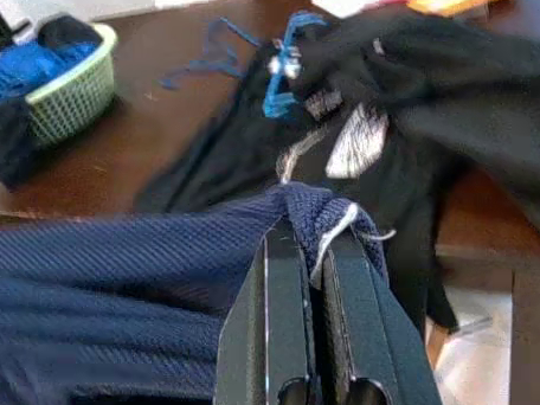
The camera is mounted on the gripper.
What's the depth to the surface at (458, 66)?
0.403 meters
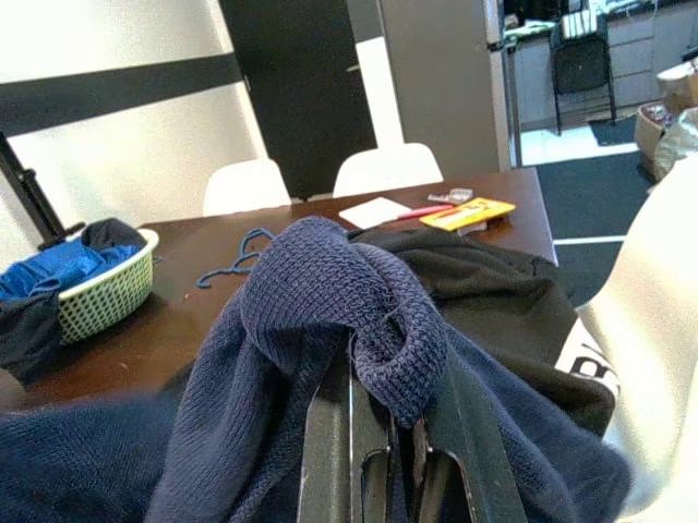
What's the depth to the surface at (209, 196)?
1.320 meters
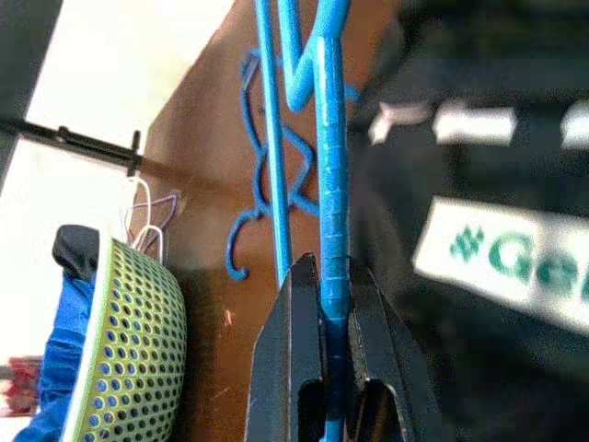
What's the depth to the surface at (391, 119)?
0.187 meters
